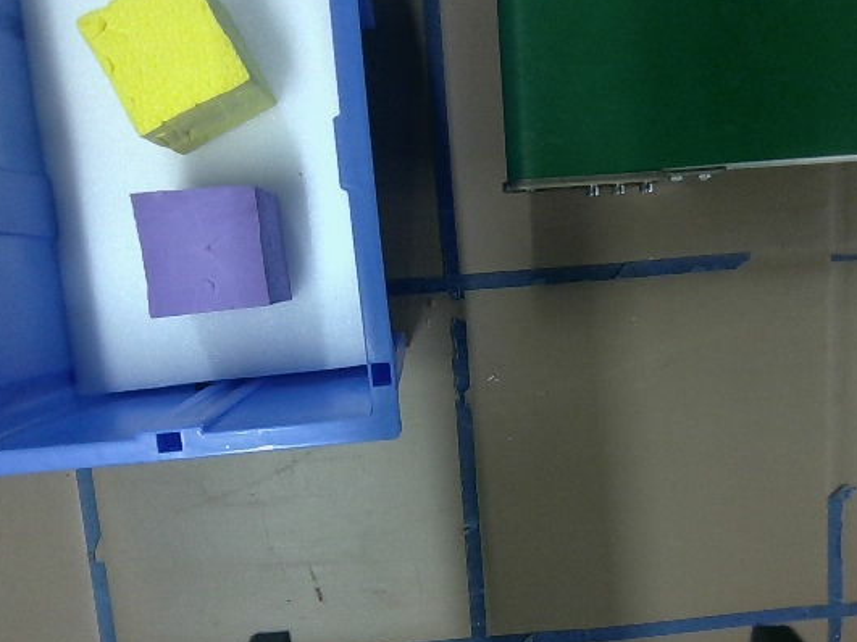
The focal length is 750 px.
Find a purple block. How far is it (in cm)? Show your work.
Pixel: (212, 241)
Edges: (142, 256), (280, 240)
Size in the image = sqrt((280 - 142)^2 + (256 - 240)^2) = 139 px
Physical size ≈ 6.8 cm
Depth = focal length * physical size / size in the image = 750 * 6.8 / 139 = 36.7 cm
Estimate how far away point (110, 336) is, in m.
0.421
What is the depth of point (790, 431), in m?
0.478
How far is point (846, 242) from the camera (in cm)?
46.1
